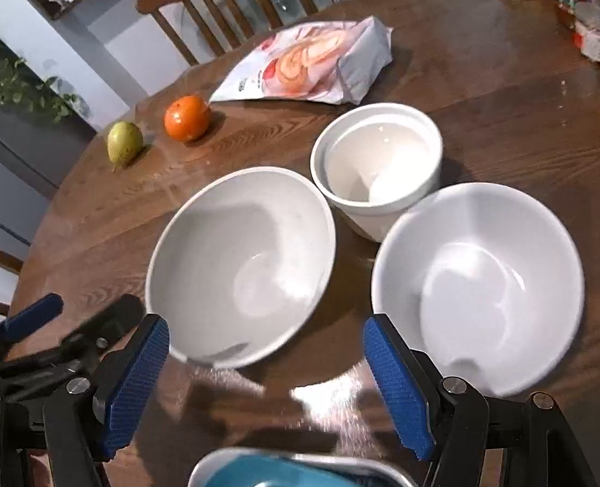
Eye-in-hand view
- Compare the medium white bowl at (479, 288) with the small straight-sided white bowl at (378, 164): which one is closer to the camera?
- the medium white bowl
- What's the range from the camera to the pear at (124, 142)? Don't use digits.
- forty-one centimetres
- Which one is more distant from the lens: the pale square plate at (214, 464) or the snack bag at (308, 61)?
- the snack bag
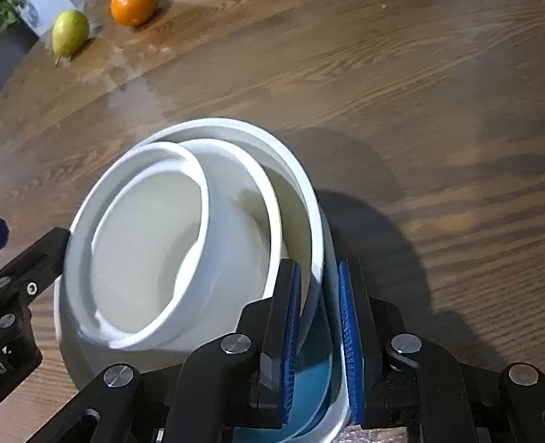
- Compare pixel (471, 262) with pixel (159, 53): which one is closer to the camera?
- pixel (471, 262)
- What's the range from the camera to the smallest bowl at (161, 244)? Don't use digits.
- eighteen centimetres
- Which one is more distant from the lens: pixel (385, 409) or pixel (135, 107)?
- pixel (135, 107)
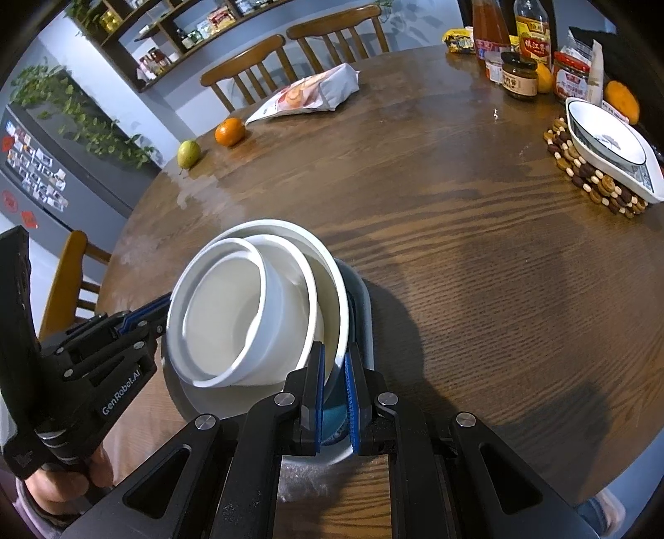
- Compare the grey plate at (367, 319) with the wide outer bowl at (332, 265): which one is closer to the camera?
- the wide outer bowl
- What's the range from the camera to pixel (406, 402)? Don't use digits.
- eight centimetres
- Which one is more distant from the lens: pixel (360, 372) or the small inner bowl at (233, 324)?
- the small inner bowl at (233, 324)
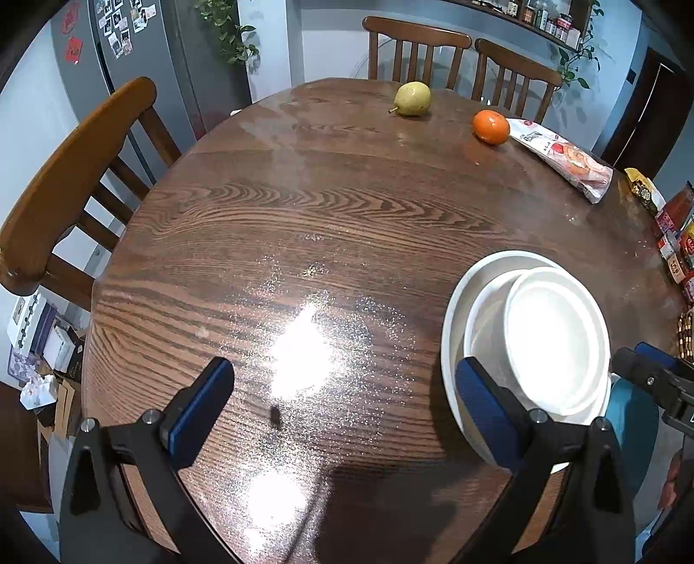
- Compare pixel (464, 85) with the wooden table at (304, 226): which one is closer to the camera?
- the wooden table at (304, 226)
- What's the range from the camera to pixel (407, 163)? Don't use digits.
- twenty-eight centimetres
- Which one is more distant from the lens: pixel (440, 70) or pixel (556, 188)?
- pixel (440, 70)
